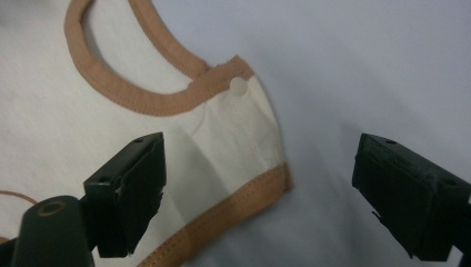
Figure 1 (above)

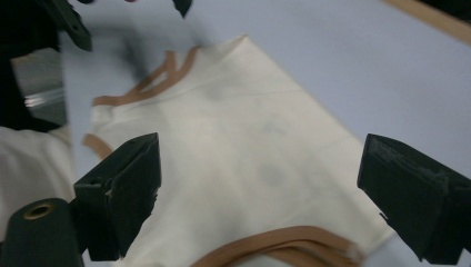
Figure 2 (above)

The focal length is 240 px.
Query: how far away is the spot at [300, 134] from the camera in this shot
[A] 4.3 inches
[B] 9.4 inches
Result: B
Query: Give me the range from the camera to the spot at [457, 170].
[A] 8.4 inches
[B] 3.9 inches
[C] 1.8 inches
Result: A
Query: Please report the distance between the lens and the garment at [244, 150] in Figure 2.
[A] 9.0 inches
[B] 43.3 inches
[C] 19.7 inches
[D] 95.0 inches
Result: A
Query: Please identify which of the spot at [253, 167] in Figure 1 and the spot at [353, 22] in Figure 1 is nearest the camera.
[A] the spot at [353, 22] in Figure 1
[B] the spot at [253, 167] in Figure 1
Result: B
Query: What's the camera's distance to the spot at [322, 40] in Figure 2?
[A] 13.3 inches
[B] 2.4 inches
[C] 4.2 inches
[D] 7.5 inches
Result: A
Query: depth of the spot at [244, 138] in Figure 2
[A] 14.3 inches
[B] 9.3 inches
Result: B
